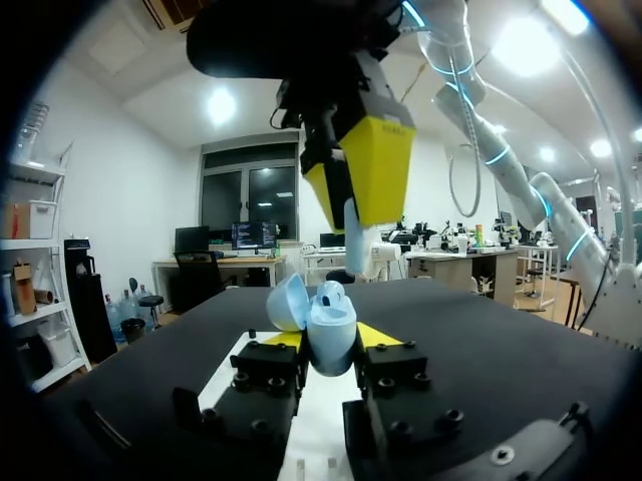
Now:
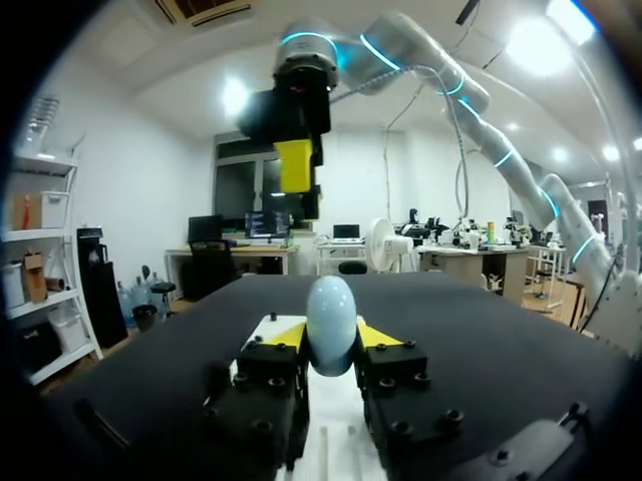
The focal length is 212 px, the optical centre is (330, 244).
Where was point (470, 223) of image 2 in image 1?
[458, 227]
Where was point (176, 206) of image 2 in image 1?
[162, 218]
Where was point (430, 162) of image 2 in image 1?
[416, 168]
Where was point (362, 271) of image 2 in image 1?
[350, 280]
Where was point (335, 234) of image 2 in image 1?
[322, 244]
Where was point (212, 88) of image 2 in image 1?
[198, 97]
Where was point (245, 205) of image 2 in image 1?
[231, 216]
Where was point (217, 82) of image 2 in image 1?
[204, 90]
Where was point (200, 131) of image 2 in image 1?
[186, 141]
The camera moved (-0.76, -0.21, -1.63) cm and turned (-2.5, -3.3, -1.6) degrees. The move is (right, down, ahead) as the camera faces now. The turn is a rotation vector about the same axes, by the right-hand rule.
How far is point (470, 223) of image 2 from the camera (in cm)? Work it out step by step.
Match in image 1: (458, 227)
Lens distortion: too large to triangulate
Depth by eye ≈ 199.0 cm
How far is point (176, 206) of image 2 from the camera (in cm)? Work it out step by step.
Match in image 1: (162, 218)
Lens distortion: too large to triangulate
Depth by eye ≈ 212.5 cm
